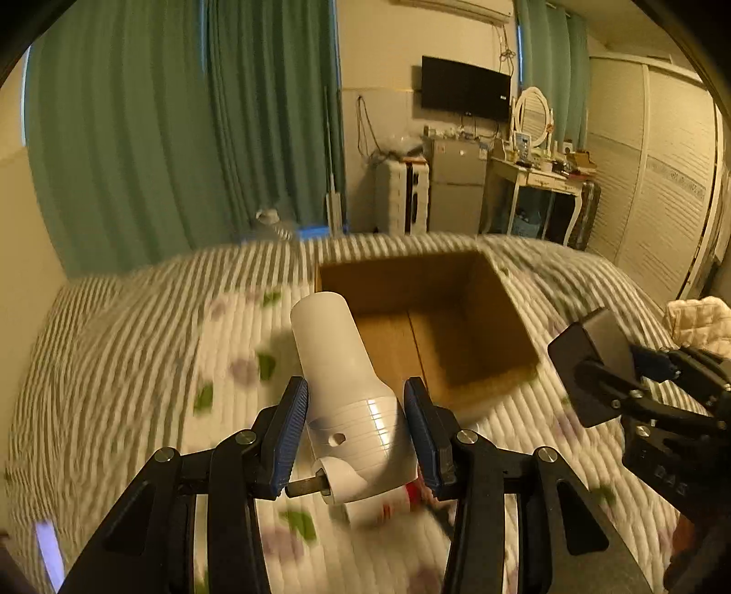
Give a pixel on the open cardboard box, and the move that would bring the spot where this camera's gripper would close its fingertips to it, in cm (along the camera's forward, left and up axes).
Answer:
(498, 320), offset (18.6, -17.8, 2.5)

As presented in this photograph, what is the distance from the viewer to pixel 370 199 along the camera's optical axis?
2055 mm

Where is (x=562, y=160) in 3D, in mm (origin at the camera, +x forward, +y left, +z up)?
(1557, -1686, 1239)

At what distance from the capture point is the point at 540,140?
5.212 feet

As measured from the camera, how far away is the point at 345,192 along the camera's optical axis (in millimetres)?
2012

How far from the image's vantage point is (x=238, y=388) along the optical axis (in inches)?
12.56

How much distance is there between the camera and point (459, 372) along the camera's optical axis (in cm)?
34.9

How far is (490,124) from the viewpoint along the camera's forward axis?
163.2cm

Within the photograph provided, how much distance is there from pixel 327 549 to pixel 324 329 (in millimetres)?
232

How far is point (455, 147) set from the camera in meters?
1.471

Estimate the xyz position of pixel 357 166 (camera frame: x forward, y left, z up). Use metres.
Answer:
(1.877, -0.023, 1.082)

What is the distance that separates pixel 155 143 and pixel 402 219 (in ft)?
4.980

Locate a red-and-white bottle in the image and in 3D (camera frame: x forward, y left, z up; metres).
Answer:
(393, 505), at (0.229, -0.038, -0.190)

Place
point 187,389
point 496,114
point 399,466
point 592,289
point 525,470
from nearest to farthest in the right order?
point 525,470 < point 399,466 < point 187,389 < point 592,289 < point 496,114

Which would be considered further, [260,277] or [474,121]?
[474,121]

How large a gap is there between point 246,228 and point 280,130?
0.823 meters

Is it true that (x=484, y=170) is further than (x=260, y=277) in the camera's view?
Yes

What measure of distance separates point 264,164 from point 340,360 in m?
2.155

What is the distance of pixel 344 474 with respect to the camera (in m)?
0.093
